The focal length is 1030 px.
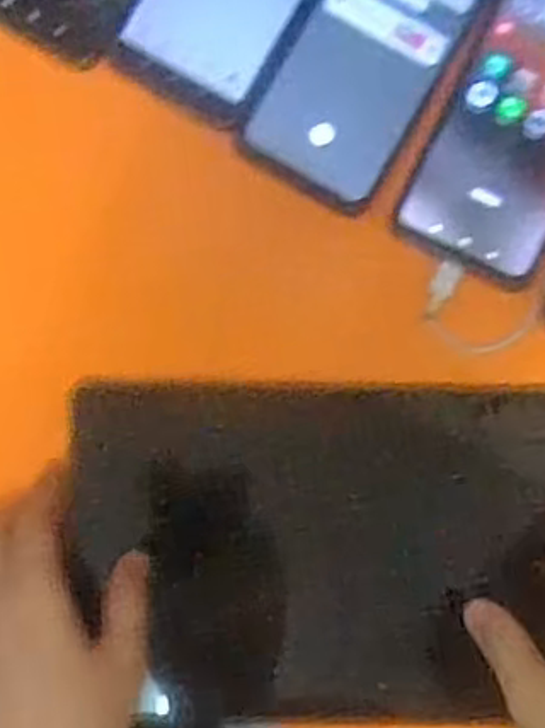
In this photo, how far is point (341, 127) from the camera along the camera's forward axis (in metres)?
0.532

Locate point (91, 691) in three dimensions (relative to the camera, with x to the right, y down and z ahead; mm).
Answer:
(-76, 137, 420)

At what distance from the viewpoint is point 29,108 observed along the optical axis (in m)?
0.521

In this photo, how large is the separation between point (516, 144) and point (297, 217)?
0.116m

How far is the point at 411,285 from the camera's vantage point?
1.761 feet

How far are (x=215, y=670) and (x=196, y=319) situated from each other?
17.8 centimetres

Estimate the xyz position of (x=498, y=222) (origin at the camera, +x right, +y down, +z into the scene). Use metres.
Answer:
(0.112, -0.071, 0.537)

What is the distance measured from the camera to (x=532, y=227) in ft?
1.763

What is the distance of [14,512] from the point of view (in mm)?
470

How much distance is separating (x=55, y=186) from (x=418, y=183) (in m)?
0.184

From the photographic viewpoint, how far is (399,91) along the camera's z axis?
0.535m

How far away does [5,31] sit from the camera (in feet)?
1.700

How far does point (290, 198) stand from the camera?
53.1 cm

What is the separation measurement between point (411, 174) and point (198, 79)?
118mm

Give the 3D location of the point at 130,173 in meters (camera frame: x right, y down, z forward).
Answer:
(-0.073, -0.097, 0.525)

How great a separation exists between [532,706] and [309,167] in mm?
274

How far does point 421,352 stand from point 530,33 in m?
0.168

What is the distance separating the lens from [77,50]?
52.2cm
